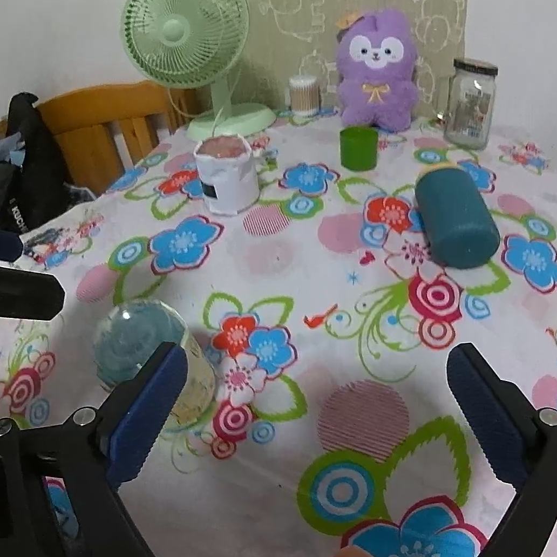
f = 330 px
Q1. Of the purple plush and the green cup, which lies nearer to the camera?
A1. The green cup.

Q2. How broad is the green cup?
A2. About 1.9 inches.

